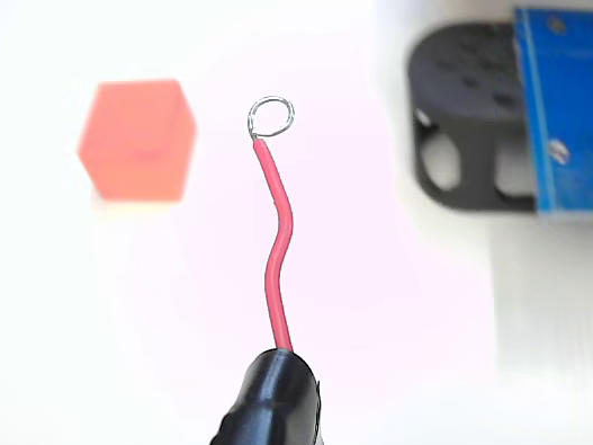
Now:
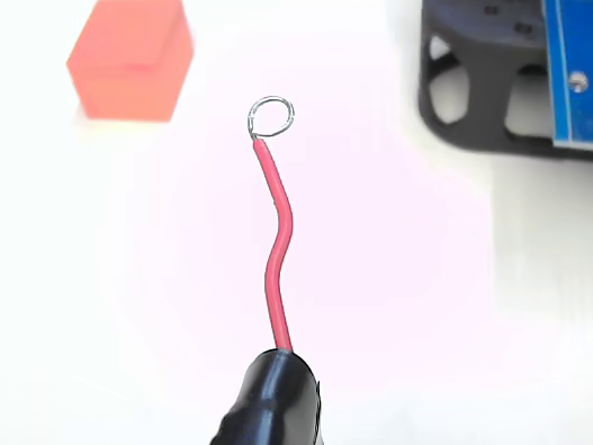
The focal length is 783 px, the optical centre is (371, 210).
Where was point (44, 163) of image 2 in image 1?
[64, 246]
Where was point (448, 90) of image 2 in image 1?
[440, 155]
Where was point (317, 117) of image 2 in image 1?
[319, 189]
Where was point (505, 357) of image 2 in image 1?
[505, 408]
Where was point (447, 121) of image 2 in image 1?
[442, 186]
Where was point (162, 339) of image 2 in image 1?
[190, 409]
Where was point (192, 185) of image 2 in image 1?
[207, 262]
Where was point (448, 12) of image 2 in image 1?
[430, 88]
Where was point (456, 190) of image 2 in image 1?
[452, 253]
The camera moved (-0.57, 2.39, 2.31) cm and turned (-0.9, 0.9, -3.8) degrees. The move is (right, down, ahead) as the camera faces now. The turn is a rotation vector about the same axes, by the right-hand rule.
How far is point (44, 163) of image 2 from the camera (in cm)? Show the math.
In image 1: (64, 246)
Lens distortion: too large to triangulate
Depth by eye ≈ 33.6 cm
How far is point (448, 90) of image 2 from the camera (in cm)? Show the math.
In image 1: (440, 155)
Lens distortion: small
Without the rotation = (440, 155) rotated by (0.9, -0.9, 3.8) degrees = (432, 147)
Disparity in y = 147 − 90 = 57 px
Pixels from centre = 147 − 210 = -63 px
Depth = (focal length × move down − pixels from centre × move ahead) ÷ disparity = (783 × 2.39 − (-63) × 2.31) ÷ 57 = (1871.37 − (-145.53)) ÷ 57 = 2016.9 ÷ 57 = 35.4 cm
